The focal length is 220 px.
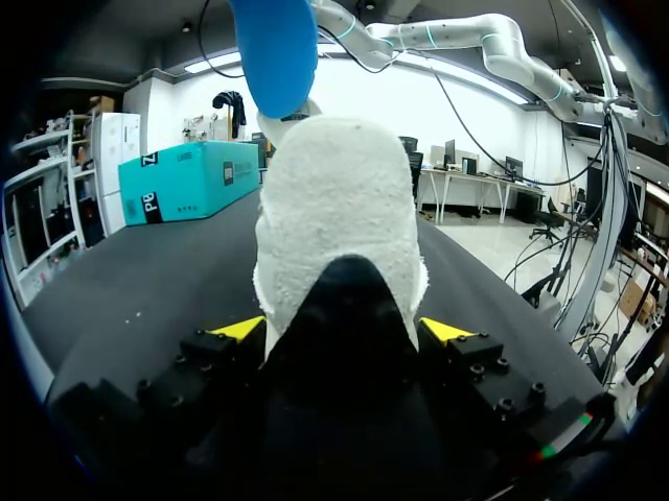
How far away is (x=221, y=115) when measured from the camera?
256.8 centimetres

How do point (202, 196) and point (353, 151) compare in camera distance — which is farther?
point (202, 196)

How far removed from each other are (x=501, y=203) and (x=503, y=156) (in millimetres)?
1025

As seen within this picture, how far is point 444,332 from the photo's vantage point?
0.086 metres

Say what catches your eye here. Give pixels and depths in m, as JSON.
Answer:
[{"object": "shoe", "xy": [340, 209], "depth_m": 0.067}]

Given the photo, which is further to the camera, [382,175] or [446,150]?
[446,150]

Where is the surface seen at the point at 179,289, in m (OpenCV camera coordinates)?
(-0.150, 0.041, 0.164)

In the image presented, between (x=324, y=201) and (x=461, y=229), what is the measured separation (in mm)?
3144

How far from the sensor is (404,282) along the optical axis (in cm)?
7.3

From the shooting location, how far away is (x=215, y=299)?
0.518 ft

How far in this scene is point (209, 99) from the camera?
250.6 cm

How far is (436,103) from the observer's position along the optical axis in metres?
2.731

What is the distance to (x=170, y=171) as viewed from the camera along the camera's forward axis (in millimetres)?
329

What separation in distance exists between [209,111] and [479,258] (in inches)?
166.33

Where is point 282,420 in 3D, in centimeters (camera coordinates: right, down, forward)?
(-2.6, 8.2, 7.7)

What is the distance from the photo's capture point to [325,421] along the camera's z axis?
78 millimetres

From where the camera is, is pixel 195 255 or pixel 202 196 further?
pixel 202 196

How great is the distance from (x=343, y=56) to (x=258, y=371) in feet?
12.143
